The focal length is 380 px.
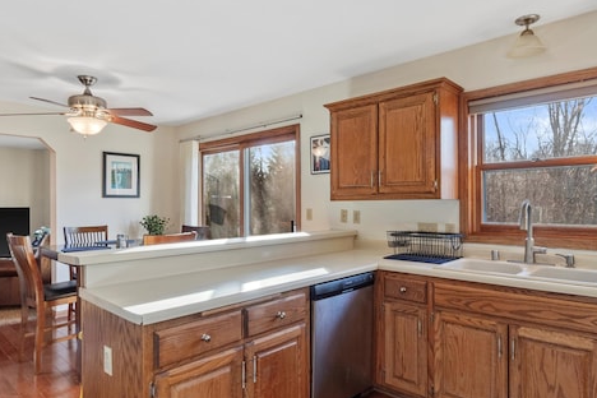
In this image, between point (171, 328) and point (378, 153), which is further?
point (378, 153)

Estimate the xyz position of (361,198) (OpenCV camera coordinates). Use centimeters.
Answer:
(47, 0, 288)

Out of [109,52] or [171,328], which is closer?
[171,328]

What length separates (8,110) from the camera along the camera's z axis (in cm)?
393

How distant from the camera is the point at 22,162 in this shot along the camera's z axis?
6.65 m

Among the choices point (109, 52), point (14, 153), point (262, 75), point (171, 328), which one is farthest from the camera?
point (14, 153)

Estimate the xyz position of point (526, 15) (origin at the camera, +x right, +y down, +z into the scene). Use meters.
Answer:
(1.35, -1.09, 2.35)

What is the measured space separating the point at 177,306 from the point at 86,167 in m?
3.89

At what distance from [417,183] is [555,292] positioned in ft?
3.31

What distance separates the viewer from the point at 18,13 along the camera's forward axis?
2.13m

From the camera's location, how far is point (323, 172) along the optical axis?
3.59 meters

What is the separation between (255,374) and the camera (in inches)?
67.5

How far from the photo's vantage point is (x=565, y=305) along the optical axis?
1845 mm

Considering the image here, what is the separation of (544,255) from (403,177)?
38.2 inches

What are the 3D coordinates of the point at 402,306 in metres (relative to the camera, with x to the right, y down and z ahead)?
(0.64, 0.67, 2.37)

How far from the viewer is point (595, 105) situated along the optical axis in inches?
93.5

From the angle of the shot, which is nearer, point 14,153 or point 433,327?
point 433,327

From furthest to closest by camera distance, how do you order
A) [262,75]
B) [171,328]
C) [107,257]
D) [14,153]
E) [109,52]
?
[14,153], [262,75], [109,52], [107,257], [171,328]

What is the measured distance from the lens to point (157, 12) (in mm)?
2192

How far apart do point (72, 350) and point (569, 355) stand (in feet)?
11.7

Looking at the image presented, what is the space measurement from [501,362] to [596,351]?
413 mm

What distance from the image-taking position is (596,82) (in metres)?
2.31

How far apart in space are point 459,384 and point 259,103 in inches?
128
